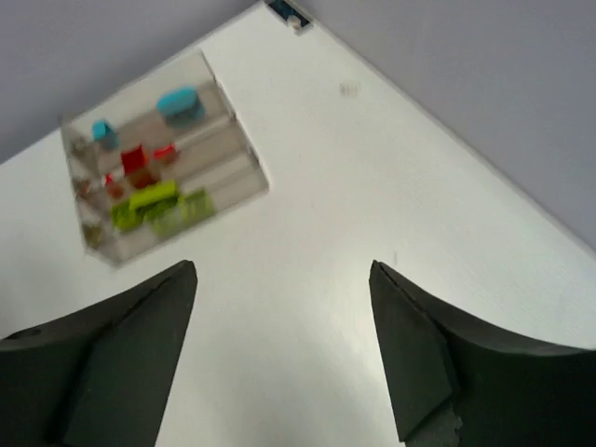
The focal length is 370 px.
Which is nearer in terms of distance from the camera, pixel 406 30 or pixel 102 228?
pixel 406 30

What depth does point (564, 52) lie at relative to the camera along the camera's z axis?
0.933 ft

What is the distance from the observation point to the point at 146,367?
0.102 metres

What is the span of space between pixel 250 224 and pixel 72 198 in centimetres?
29.0

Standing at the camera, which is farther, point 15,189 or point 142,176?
point 15,189

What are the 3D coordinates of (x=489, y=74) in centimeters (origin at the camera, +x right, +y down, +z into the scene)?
(19.1, -15.4, 36.1)

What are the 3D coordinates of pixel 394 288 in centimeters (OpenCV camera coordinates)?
(3.0, 1.9, 11.4)

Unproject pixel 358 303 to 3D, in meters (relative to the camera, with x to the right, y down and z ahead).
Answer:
(0.068, 0.083, 0.409)

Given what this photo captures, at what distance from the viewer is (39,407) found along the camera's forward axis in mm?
61

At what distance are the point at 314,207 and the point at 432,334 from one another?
1.283ft

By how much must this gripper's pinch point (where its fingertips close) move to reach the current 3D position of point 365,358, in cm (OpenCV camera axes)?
(7.7, 11.9, 23.4)

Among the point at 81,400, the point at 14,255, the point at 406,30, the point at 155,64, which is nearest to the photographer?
the point at 81,400

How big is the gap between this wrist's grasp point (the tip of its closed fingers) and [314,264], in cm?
29.0

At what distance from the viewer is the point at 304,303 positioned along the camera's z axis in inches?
16.51

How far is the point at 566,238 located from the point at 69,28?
2.336ft

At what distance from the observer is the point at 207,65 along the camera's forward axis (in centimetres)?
59.3

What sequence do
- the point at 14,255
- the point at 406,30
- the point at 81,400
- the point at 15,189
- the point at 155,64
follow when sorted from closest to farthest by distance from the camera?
the point at 81,400
the point at 406,30
the point at 14,255
the point at 15,189
the point at 155,64

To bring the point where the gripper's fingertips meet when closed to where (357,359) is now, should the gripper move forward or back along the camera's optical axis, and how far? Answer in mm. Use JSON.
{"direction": "forward", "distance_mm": 235}

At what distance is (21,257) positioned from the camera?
514 mm

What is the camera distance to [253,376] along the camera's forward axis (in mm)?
395

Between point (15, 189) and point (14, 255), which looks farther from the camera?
point (15, 189)

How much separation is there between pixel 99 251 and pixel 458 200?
447 millimetres

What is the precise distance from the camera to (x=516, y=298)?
0.384 m

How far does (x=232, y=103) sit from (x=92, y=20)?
0.235 meters

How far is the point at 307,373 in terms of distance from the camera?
0.387m

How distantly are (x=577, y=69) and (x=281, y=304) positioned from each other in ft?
1.145

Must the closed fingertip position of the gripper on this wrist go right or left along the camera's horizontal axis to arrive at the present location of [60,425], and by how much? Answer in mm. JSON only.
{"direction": "left", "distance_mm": 39}
